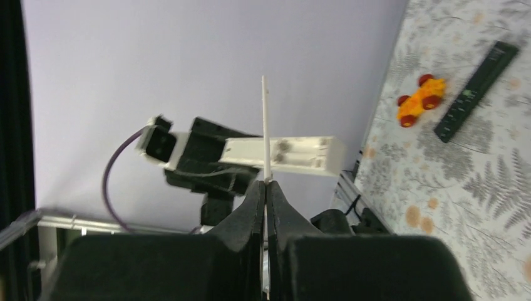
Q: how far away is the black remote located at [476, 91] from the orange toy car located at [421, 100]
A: 10.1 centimeters
